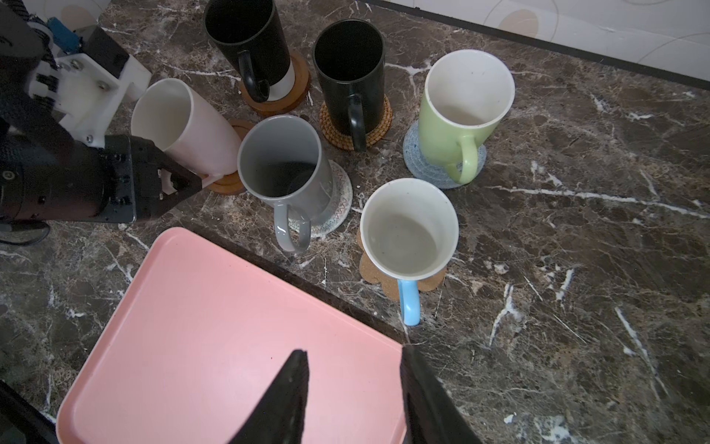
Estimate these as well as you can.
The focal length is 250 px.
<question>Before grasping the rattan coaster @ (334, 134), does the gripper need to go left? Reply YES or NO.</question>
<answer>YES</answer>
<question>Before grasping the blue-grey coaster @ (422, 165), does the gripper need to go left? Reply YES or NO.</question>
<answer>NO</answer>
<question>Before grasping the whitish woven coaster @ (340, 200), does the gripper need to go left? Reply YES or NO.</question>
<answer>YES</answer>
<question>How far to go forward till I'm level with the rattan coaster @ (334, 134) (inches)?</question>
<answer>About 12.3 in</answer>
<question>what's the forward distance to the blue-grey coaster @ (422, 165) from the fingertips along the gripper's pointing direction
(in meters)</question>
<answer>About 0.267 m</answer>
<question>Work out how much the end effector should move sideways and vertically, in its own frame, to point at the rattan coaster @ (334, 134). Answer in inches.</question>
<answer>Left by 1.0 in / up by 1.2 in</answer>
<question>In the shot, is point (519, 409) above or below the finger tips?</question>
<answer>Below</answer>
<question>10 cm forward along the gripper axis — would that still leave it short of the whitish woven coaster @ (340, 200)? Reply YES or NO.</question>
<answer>YES</answer>
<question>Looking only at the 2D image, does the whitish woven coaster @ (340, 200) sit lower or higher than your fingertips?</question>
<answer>Higher</answer>
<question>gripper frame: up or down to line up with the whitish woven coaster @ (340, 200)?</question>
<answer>Down</answer>
